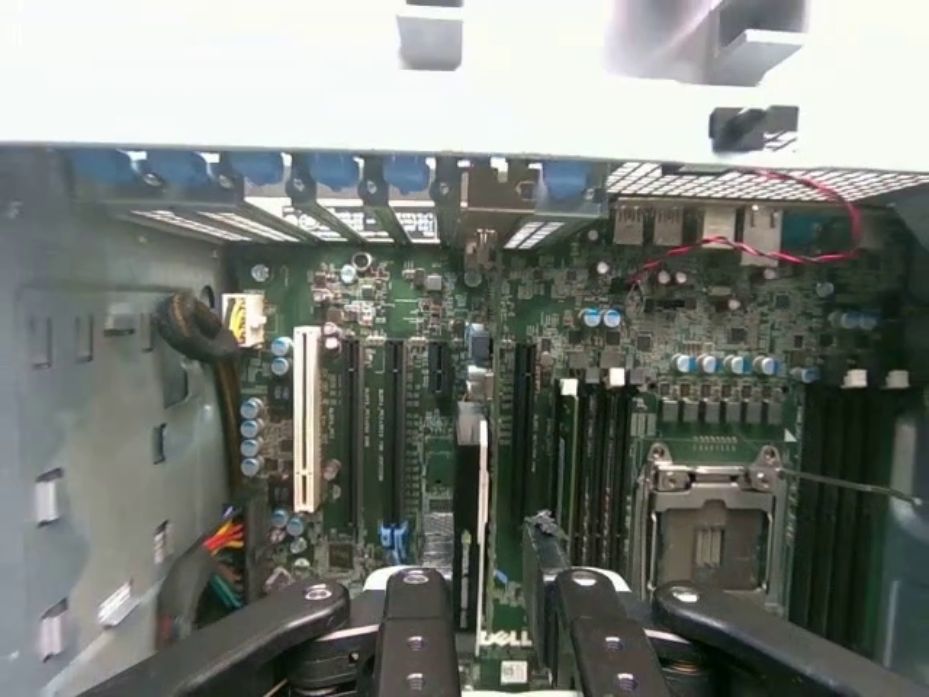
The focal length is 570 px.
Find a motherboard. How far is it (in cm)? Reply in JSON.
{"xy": [601, 384], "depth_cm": 26.7}
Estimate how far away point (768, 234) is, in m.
0.24
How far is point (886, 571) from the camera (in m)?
0.28
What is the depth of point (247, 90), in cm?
11.7
